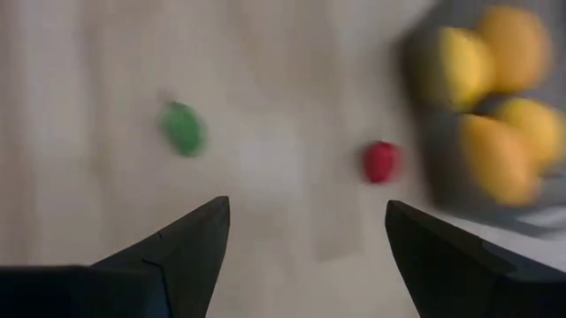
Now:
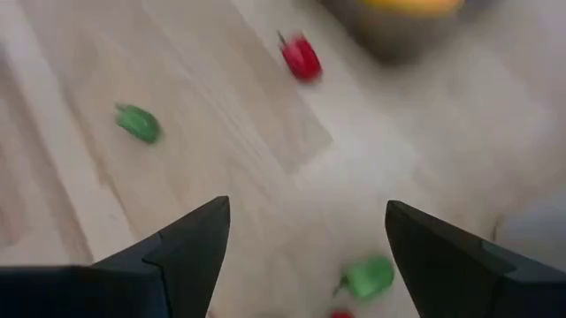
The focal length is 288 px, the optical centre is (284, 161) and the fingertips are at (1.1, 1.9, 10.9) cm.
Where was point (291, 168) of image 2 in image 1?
[322, 254]
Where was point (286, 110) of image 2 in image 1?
[339, 200]
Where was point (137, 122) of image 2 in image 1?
[181, 120]
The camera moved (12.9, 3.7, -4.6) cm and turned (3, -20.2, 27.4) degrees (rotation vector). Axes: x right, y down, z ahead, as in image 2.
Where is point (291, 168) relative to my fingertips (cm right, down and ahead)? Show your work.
Match in image 1: (322, 254)
Lens distortion: small
With the camera's turn undone = (322, 254) rotated by (-3, 20.2, -27.4) degrees = (485, 226)
Shift in x = 485 - 291 = 194 px
Pixels from centre = 485 - 284 = 201 px
Depth = (focal length · move right - pixels from centre · move ahead) / shift = (288 · 12.9 - 201 · (-4.6)) / 194 = (3715.2 - (-924.6)) / 194 = 4639.8 / 194 = 23.9 cm
Right of the camera = (x - centre x) · depth / focal length = (291 - 284) · 23.9 / 288 = 0.6 cm
Down from the camera = (y - centre y) · depth / focal length = (168 - 161) · 23.9 / 288 = 0.6 cm
Offset = (right, down, depth) - fingertips = (0.6, 0.6, 23.9) - (1.1, 1.9, 10.9) = (-0.5, -1.3, 13.0) cm
Would the fingertips close on that exact spot? no
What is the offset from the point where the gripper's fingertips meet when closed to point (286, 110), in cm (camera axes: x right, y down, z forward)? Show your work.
Match in image 1: (339, 200)
Lens distortion: small
With the camera's turn undone = (339, 200) rotated by (-3, 20.2, -27.4) degrees = (472, 161)
Shift in x = 472 - 286 = 186 px
Pixels from centre = 472 - 284 = 188 px
Depth = (focal length · move right - pixels from centre · move ahead) / shift = (288 · 12.9 - 188 · (-4.6)) / 186 = (3715.2 - (-864.8)) / 186 = 4580 / 186 = 24.6 cm
Right of the camera = (x - centre x) · depth / focal length = (286 - 284) · 24.6 / 288 = 0.2 cm
Down from the camera = (y - centre y) · depth / focal length = (110 - 161) · 24.6 / 288 = -4.4 cm
Offset = (right, down, depth) - fingertips = (0.2, -4.4, 24.6) - (1.1, 1.9, 10.9) = (-0.9, -6.3, 13.7) cm
Would the fingertips close on that exact spot? no
